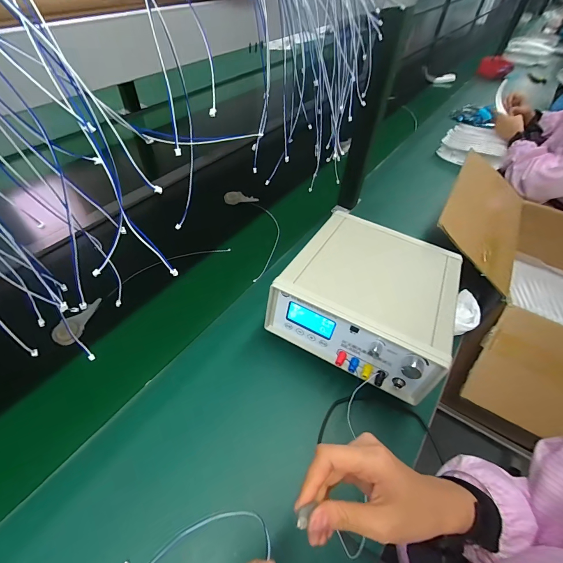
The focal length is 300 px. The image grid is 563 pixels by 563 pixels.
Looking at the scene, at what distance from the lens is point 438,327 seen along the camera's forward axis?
0.404m

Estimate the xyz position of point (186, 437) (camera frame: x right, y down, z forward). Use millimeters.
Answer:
(-139, 229, 446)

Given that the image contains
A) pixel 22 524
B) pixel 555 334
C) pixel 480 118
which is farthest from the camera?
pixel 480 118

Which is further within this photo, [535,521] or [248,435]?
[248,435]

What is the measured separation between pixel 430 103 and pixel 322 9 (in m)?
1.110

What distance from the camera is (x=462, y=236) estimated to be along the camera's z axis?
0.612 metres

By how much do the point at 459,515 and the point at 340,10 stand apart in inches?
21.66

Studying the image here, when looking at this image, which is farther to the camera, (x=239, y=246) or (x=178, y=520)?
(x=239, y=246)

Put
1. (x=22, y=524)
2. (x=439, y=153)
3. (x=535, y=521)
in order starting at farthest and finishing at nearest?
(x=439, y=153), (x=22, y=524), (x=535, y=521)

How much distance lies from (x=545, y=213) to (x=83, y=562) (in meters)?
1.128

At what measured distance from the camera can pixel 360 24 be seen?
40.2 centimetres

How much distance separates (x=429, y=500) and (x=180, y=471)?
0.324 meters

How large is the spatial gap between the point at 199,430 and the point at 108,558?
16.1 cm

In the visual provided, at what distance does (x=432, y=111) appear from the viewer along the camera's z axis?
3.891 feet

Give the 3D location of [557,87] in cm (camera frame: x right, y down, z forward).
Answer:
(130.2, -91.5, 143.0)

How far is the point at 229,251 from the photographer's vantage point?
69.5 centimetres

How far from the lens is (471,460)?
331 mm

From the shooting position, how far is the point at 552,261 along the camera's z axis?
0.952 metres

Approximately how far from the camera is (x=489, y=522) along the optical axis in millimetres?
269

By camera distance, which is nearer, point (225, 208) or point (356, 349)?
point (356, 349)

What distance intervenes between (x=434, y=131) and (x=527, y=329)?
0.790 m

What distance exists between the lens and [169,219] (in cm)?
73.0

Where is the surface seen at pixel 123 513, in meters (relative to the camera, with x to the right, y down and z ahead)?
(-0.197, 0.288, 0.377)
